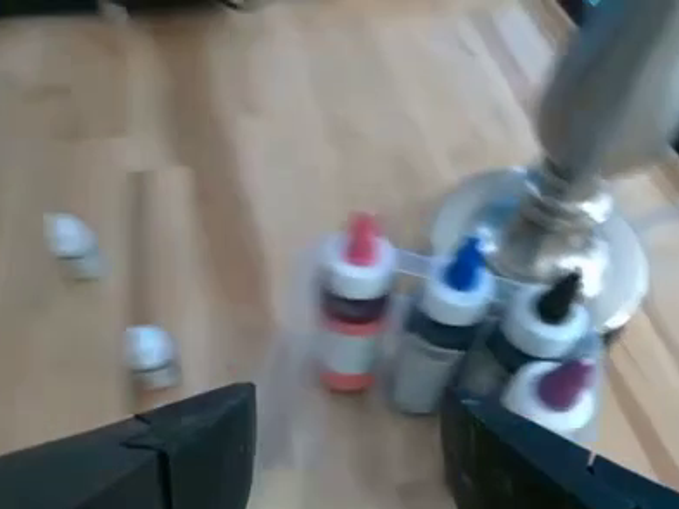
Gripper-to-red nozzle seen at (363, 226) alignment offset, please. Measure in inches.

right 0.5 inches and up 0.3 inches

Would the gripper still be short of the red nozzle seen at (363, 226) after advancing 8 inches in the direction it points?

no

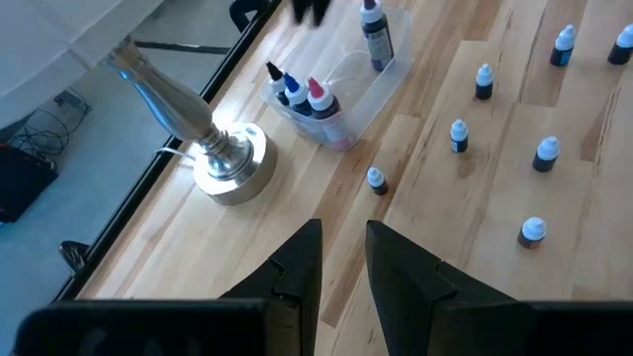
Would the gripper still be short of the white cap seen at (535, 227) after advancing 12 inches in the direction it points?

no

